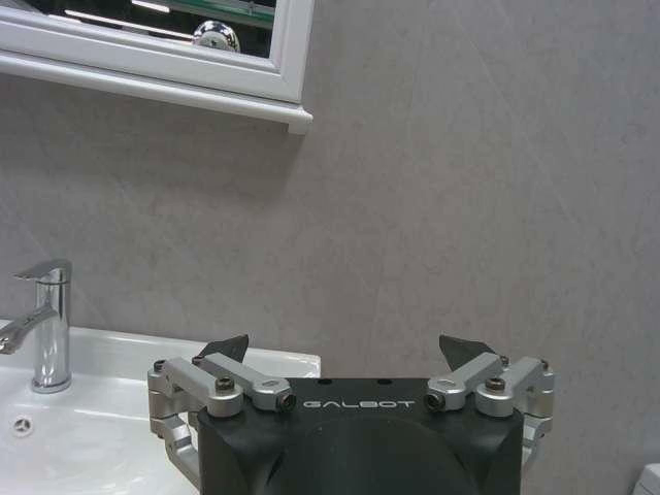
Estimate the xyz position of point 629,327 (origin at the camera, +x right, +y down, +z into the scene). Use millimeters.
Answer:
(576, 145, 749)

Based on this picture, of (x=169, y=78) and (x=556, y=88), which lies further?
(x=556, y=88)

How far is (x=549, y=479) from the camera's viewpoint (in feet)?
2.594

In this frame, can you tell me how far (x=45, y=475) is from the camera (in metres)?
0.495

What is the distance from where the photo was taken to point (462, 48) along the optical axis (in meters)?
0.642

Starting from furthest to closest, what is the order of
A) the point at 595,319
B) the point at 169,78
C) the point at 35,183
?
the point at 595,319
the point at 35,183
the point at 169,78

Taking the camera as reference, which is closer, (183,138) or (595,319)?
(183,138)

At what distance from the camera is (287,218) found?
664 mm

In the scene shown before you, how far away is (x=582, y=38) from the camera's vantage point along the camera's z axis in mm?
655

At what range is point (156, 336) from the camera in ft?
2.203

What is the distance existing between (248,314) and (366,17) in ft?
1.690

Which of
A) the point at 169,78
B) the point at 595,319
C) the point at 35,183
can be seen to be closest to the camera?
the point at 169,78

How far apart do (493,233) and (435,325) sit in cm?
19.2

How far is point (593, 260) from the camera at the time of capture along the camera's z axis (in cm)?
72.2

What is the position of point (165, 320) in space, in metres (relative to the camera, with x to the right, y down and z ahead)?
(-0.263, 0.116, 0.669)

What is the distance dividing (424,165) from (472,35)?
218 mm

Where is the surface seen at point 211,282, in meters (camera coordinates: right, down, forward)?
(-0.185, 0.052, 0.668)

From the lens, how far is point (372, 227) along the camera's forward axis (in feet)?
2.243

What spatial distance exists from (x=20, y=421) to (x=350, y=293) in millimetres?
507

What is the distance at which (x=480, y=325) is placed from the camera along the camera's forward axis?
2.395ft

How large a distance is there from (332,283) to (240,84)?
1.132 feet

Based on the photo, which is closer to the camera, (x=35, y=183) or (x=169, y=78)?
(x=169, y=78)

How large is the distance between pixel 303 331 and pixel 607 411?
0.618 metres
